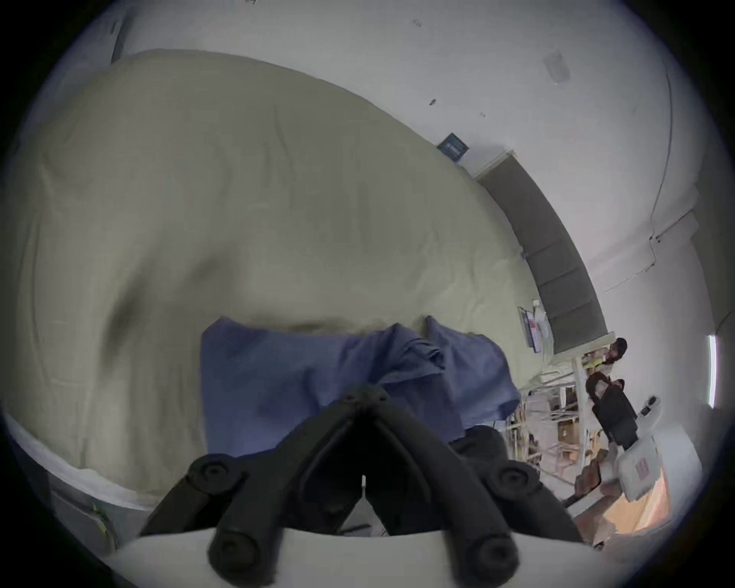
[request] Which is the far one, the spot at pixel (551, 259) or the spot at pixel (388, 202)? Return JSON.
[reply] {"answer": "spot at pixel (551, 259)"}
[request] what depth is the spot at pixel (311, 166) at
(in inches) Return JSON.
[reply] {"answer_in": 11.3}
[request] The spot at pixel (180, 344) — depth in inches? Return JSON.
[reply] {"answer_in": 4.8}
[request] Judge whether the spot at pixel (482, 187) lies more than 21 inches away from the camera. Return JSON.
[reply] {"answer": true}
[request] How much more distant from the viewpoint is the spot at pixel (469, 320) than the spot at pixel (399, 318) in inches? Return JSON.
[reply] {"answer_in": 4.3}
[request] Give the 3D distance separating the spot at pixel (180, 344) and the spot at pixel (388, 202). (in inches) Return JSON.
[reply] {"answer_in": 14.3}
